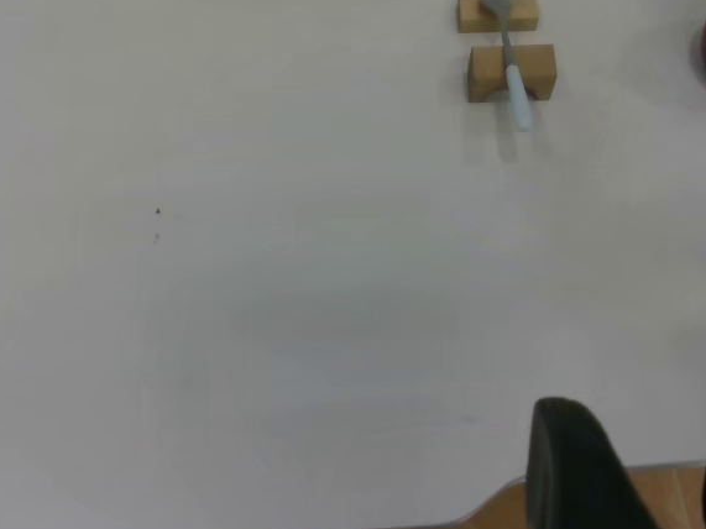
the point at x=179, y=457 camera range - 18.3 inches
distance from camera to the point at x=168, y=298 - 20.2 inches
depth of the point at x=84, y=511 - 17.8 inches
